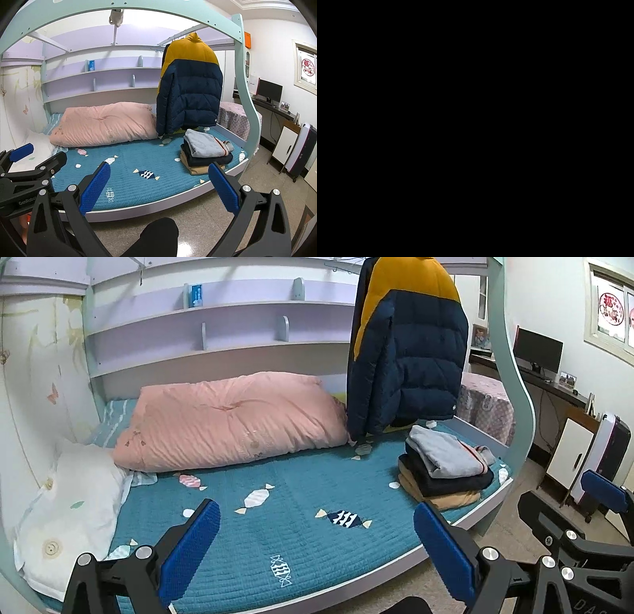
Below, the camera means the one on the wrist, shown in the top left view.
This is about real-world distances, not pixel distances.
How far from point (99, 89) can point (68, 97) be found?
0.392 metres

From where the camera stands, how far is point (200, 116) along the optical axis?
960mm

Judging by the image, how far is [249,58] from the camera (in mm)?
1645

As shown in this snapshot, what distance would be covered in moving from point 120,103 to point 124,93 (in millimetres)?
310

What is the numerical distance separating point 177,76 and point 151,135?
0.508 meters

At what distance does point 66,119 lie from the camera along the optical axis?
90.3cm

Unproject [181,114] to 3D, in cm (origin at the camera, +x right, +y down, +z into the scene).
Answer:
(18.4, -11.9, 93.5)

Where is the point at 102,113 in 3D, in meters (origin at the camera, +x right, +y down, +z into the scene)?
(-0.507, -0.152, 1.046)

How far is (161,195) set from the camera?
58.3 cm

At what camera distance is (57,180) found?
21.83 inches

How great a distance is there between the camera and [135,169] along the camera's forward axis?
2.461 ft

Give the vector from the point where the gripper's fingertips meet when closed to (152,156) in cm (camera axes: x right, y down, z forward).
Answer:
(-4.1, 15.6, 74.7)

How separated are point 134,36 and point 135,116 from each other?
1043 millimetres

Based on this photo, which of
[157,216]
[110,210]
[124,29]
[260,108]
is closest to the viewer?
[110,210]

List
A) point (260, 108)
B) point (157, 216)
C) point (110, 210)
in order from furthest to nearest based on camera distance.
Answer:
point (260, 108)
point (157, 216)
point (110, 210)

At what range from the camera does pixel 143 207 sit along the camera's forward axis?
1.815ft

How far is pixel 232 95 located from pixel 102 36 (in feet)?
7.400

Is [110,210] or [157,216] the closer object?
[110,210]

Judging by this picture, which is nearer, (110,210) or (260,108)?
(110,210)

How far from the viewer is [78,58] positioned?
41.10 inches

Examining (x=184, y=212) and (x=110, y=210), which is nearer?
(x=110, y=210)

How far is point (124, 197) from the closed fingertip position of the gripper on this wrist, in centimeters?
55.1

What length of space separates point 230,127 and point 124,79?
1.287 metres

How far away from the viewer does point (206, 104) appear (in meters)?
0.927

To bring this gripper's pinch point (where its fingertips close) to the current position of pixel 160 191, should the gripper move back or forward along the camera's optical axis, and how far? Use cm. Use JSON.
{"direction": "forward", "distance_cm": 47.2}

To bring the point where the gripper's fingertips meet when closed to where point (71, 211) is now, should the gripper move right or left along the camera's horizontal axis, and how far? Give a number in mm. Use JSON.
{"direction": "left", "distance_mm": 55}

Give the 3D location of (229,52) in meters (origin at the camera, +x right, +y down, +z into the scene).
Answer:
(1.240, -1.342, 1.538)
